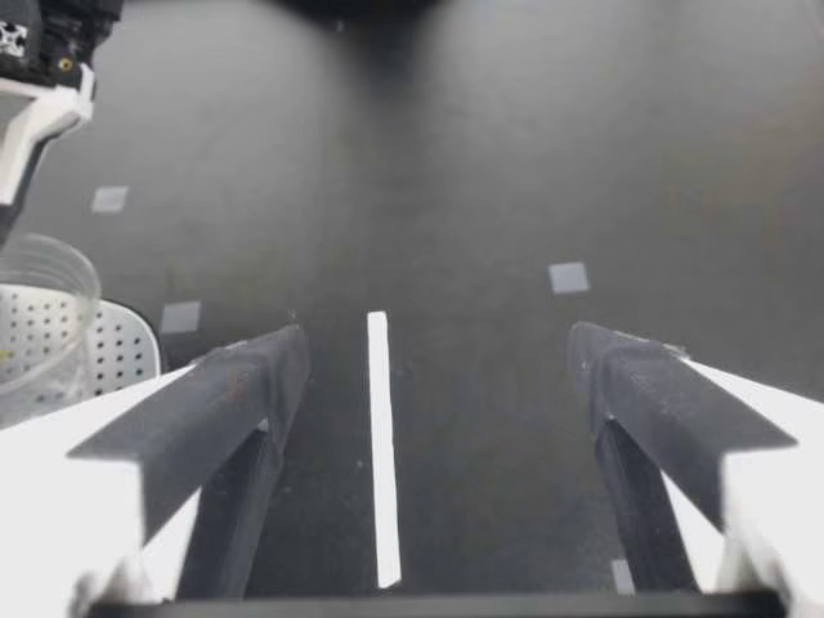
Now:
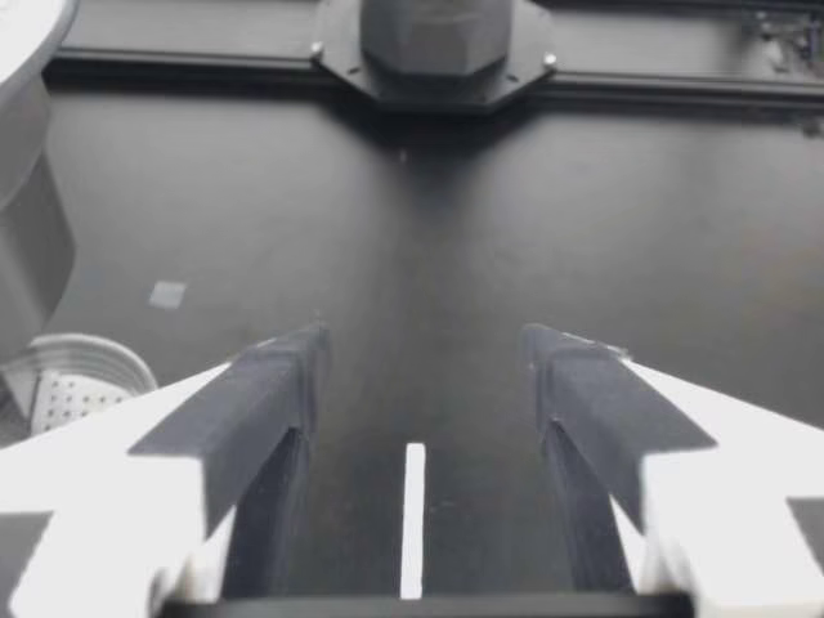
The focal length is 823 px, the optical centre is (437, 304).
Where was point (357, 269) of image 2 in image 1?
[303, 147]
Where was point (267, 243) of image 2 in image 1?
[207, 134]
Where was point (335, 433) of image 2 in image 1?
[293, 314]
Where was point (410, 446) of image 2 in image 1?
[370, 314]
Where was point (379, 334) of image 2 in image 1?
[331, 209]
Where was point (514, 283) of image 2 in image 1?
[468, 140]
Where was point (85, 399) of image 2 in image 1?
[32, 311]
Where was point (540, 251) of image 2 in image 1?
[493, 103]
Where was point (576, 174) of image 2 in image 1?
[527, 18]
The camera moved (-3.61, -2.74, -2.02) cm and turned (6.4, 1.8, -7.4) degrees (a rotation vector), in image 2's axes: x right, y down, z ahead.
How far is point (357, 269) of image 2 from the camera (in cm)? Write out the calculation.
Same point in image 1: (303, 147)
Lens distortion: small
With the camera's turn undone = (303, 147) rotated by (-6.4, -1.8, 7.4) degrees = (294, 223)
Parallax in x = 294 - 357 = -63 px
Pixels from centre = 294 - 437 = -143 px
Depth = (focal length · move right - pixels from centre · move ahead) / parallax = (823 · (-3.61) - (-143) · (-2.02)) / (-63) = (-2971.03 - 288.86) / (-63) = -3259.89 / (-63) = 51.7 cm
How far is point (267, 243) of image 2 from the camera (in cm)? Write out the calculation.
Same point in image 1: (207, 134)
Lens distortion: small
With the camera's turn undone = (207, 134) rotated by (-6.4, -1.8, 7.4) degrees = (201, 197)
Parallax in x = 201 - 267 = -66 px
Pixels from centre = 201 - 437 = -236 px
Depth = (focal length · move right - pixels from centre · move ahead) / parallax = (823 · (-3.61) - (-236) · (-2.02)) / (-66) = (-2971.03 - 476.72) / (-66) = -3447.75 / (-66) = 52.2 cm
